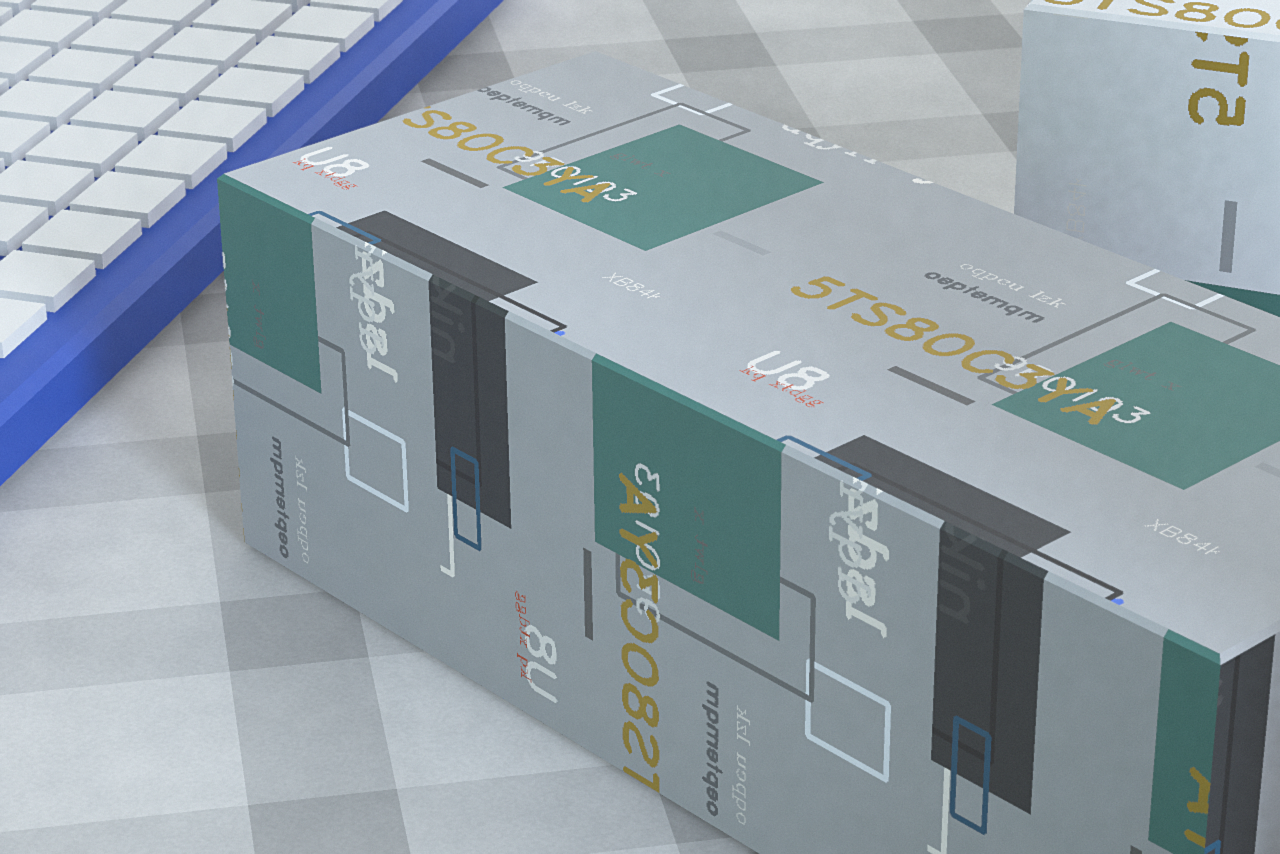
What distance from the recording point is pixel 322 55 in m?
0.669

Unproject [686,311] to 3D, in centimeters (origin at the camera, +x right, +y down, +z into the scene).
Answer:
(0.6, -1.6, 44.6)

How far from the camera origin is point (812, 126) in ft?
2.221

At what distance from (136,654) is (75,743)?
2.5 centimetres

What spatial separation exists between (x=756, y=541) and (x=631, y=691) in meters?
0.042

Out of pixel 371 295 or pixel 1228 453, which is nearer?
pixel 1228 453

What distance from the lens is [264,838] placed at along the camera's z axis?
44.8 centimetres

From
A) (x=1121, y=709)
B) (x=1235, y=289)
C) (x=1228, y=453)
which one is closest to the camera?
(x=1121, y=709)

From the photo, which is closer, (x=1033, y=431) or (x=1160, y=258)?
(x=1033, y=431)

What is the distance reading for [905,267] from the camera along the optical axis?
0.458 m

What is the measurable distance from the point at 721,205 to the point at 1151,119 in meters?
0.070

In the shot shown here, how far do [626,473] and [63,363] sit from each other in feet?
0.497

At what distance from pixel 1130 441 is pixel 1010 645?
0.120 ft

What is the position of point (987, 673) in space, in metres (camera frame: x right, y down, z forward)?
(0.042, 0.030, 0.394)

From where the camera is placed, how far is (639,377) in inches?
16.88

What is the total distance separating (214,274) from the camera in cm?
60.7

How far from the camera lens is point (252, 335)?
1.633 ft

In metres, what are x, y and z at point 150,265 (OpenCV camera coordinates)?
(-0.088, -0.029, 0.584)

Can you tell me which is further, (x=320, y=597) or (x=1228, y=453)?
(x=320, y=597)

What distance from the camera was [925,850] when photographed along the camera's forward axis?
0.415 meters

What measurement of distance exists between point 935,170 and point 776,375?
9.27 inches

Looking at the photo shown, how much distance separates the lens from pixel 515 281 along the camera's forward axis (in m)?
0.455

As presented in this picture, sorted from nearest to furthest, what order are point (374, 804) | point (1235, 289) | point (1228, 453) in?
point (1228, 453) → point (374, 804) → point (1235, 289)
